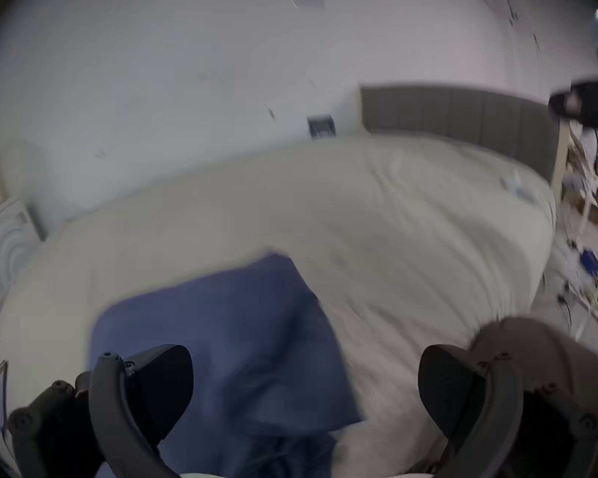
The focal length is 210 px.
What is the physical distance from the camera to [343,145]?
33.31 inches

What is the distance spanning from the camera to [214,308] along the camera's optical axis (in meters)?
0.201

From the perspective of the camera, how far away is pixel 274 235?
0.307 metres

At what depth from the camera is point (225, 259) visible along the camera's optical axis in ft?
0.882

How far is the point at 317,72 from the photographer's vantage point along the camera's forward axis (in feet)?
3.364

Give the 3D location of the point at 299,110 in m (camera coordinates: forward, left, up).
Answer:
(1.113, 0.001, 0.764)

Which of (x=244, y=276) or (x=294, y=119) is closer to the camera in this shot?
(x=244, y=276)

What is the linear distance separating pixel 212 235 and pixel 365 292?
24.4cm

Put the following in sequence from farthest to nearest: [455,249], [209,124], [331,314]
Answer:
[209,124]
[455,249]
[331,314]

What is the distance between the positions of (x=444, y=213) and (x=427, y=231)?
9.3 centimetres

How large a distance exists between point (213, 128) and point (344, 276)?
1.091 metres

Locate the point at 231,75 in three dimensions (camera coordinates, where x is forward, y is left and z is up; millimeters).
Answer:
(862, 359, 861)

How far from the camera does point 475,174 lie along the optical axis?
51.2 centimetres

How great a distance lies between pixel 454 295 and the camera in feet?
0.658

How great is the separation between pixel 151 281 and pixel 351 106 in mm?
1469

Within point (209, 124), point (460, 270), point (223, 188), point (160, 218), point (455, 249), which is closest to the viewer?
point (460, 270)

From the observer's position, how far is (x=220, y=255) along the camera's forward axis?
277mm

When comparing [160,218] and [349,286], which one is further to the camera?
[160,218]

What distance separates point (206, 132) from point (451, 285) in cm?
118.4

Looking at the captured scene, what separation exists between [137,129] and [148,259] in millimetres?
973

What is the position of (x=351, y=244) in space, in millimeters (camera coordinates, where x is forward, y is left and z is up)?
(281, -72, -7)

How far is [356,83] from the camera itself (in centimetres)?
114.2

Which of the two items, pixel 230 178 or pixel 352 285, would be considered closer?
pixel 352 285
